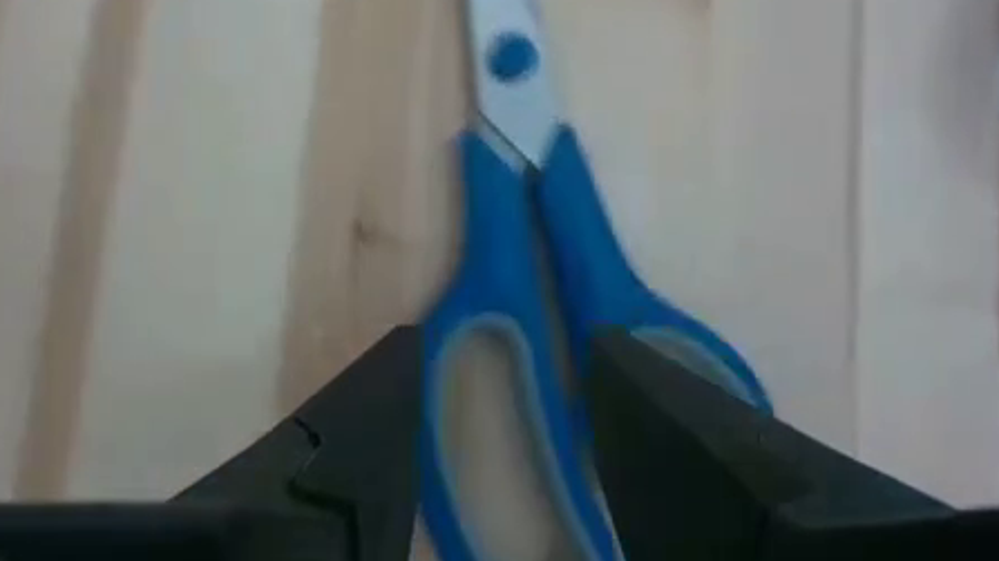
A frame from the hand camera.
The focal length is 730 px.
gap fingertips the scissors (m): 0.050
